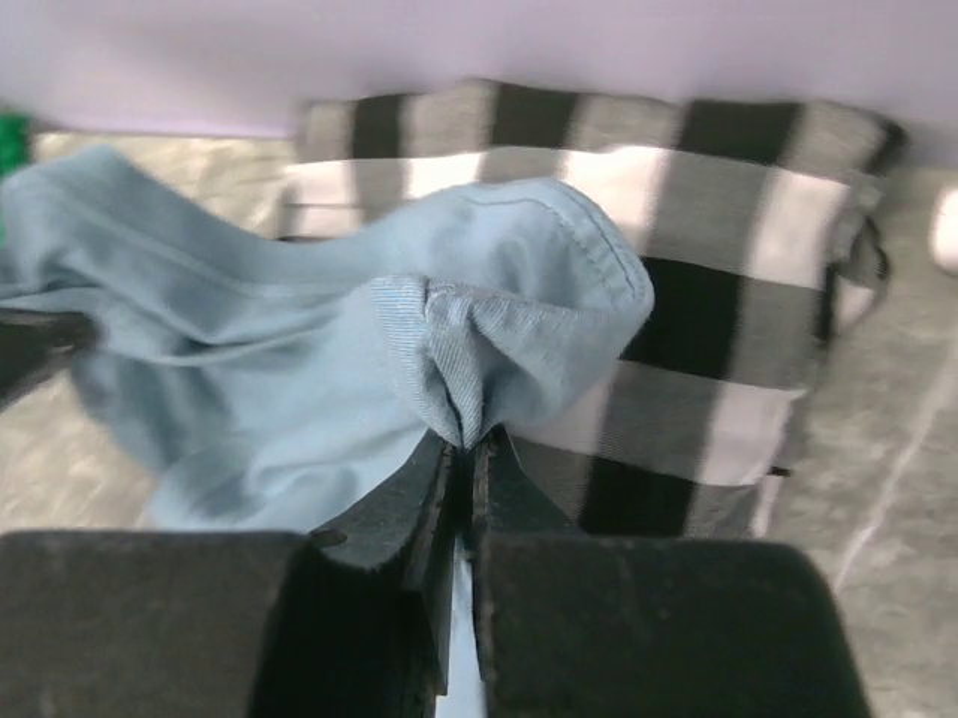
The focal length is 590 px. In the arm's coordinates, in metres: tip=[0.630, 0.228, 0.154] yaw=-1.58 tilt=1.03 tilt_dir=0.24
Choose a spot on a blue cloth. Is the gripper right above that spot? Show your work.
Blue cloth: at (271, 374)
Where the gripper would land: (566, 425)
Error right in the picture ≈ -0.094 m
Error up in the picture ≈ 0.018 m
Picture right, in the arm's axes = (cos(yaw), sin(yaw)) = (cos(-1.58), sin(-1.58)) = (-0.009, -1.000)
Picture up, in the arm's axes = (-sin(yaw), cos(yaw)) = (1.000, -0.009)
Move = error right × picture right + error up × picture up = -0.094 × (-0.009, -1.000) + 0.018 × (1.000, -0.009) = (0.019, 0.094) m
New position = tip + move = (0.630, 0.228) + (0.019, 0.094) = (0.649, 0.322) m
Distance to move = √(0.019² + 0.094²) = 0.096 m
Lined up (within 0.02 m)? 0.096 ≥ 0.02, so no
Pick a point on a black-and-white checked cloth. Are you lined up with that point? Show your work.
Black-and-white checked cloth: at (743, 201)
Where the gripper would land: (566, 425)
Error right in the picture ≈ 0.067 m
Error up in the picture ≈ 0.081 m
Picture right, in the arm's axes = (cos(yaw), sin(yaw)) = (cos(-1.58), sin(-1.58)) = (-0.009, -1.000)
Picture up, in the arm's axes = (-sin(yaw), cos(yaw)) = (1.000, -0.009)
Move = error right × picture right + error up × picture up = 0.067 × (-0.009, -1.000) + 0.081 × (1.000, -0.009) = (0.080, -0.068) m
New position = tip + move = (0.630, 0.228) + (0.080, -0.068) = (0.710, 0.160) m
Distance to move = √(0.080² + (-0.068)²) = 0.105 m
Lined up (within 0.02 m)? 0.105 ≥ 0.02, so no
